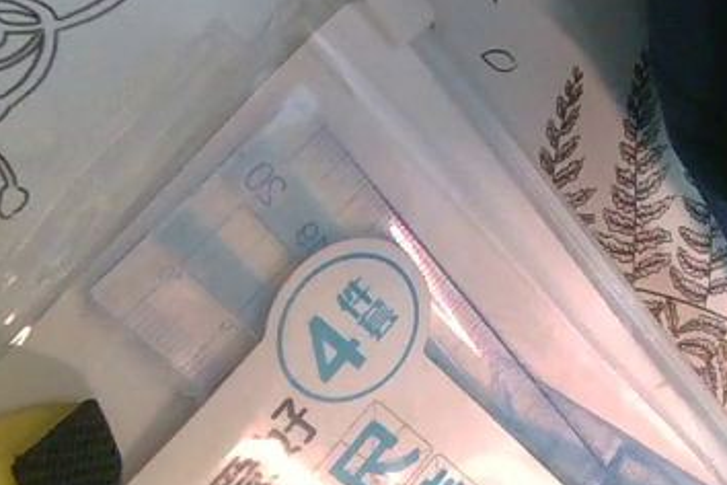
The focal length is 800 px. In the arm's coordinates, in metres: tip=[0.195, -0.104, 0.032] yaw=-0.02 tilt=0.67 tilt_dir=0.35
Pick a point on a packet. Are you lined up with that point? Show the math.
Packet: at (376, 471)
Spot straight below the gripper: (337, 358)
Gap right in the picture ≈ 0.006 m
Gap up in the picture ≈ -0.022 m
Picture right, in the arm's axes = (cos(yaw), sin(yaw)) = (cos(-0.02), sin(-0.02)) = (1.000, -0.020)
Picture up, in the arm's axes = (-sin(yaw), cos(yaw)) = (0.020, 1.000)
Move = gap right × picture right + gap up × picture up = 0.006 × (1.000, -0.020) + (-0.022) × (0.020, 1.000) = (0.006, -0.022) m
Target = tip + move = (0.195, -0.104) + (0.006, -0.022) = (0.201, -0.126) m
Length of the move = √(0.006² + (-0.022)²) = 0.023 m
Lined up (within 0.02 m)? 0.023 ≥ 0.02, so no
